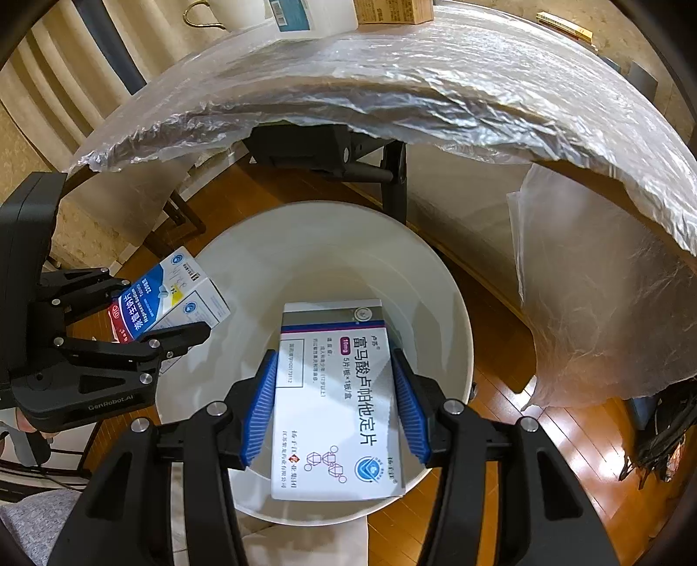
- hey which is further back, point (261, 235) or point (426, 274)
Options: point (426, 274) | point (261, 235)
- point (261, 235)
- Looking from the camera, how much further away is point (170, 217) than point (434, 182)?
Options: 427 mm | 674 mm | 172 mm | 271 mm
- 674 mm
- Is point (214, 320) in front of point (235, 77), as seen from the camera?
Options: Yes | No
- No
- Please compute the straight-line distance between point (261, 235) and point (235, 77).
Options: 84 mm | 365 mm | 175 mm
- 175 mm
